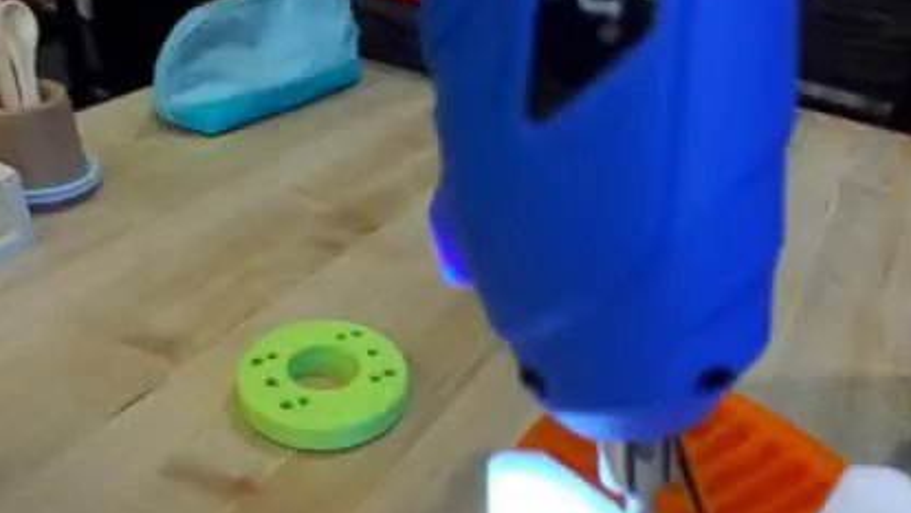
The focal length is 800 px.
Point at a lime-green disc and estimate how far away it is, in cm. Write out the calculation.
Location: (320, 373)
Opposite edges: (236, 386), (408, 386)
Apparent size = 408 - 236 = 172 px
Physical size ≈ 8.6 cm
Distance = focal length · physical size / apparent size = 800 · 8.6 / 172 = 40.0 cm
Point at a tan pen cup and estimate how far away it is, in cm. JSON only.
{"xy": [31, 133], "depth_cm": 52.6}
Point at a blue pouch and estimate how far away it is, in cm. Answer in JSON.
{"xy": [258, 56], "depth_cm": 69.1}
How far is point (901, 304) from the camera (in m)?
0.55
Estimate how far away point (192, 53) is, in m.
0.65
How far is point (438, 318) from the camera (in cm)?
49.3
